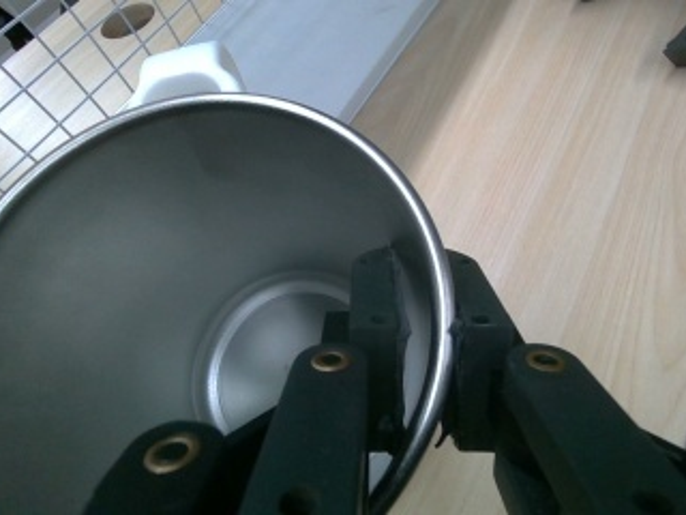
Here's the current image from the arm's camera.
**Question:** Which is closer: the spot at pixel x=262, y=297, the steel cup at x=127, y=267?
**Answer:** The steel cup at x=127, y=267.

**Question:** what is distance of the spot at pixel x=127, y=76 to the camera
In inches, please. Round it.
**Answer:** 14 in.

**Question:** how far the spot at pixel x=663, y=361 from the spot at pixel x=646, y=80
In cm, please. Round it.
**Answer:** 16 cm.

